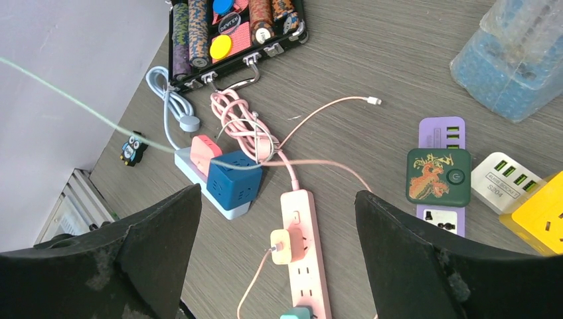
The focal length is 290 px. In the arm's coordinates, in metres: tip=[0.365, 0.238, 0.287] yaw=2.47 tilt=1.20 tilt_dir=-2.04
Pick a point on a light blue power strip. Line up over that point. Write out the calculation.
Light blue power strip: at (182, 161)
Where the gripper would land: (372, 222)
Gap right in the image ≈ -0.308 m
Gap up in the image ≈ 0.109 m
Image right, in the arm's axes = (cos(yaw), sin(yaw)) = (cos(2.47), sin(2.47)) = (-0.783, 0.622)
Image up, in the arm's axes = (-sin(yaw), cos(yaw)) = (-0.622, -0.783)
Move = gap right · image right + gap up · image up = -0.308 · (-0.783, 0.622) + 0.109 · (-0.622, -0.783) = (0.173, -0.277) m
Goal = tip + move = (0.365, 0.238) + (0.173, -0.277) = (0.538, -0.039) m
Length of the move = √(0.173² + (-0.277)²) = 0.327 m
Already lined up (within 0.02 m)? 0.327 ≥ 0.02, so no
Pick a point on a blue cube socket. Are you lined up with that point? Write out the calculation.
Blue cube socket: at (233, 184)
Where the gripper would land: (372, 222)
Gap right in the image ≈ -0.173 m
Gap up in the image ≈ 0.052 m
Image right, in the arm's axes = (cos(yaw), sin(yaw)) = (cos(2.47), sin(2.47)) = (-0.783, 0.622)
Image up, in the arm's axes = (-sin(yaw), cos(yaw)) = (-0.622, -0.783)
Move = gap right · image right + gap up · image up = -0.173 · (-0.783, 0.622) + 0.052 · (-0.622, -0.783) = (0.103, -0.148) m
Goal = tip + move = (0.365, 0.238) + (0.103, -0.148) = (0.468, 0.090) m
Length of the move = √(0.103² + (-0.148)²) = 0.180 m
Lined up (within 0.02 m)? 0.180 ≥ 0.02, so no
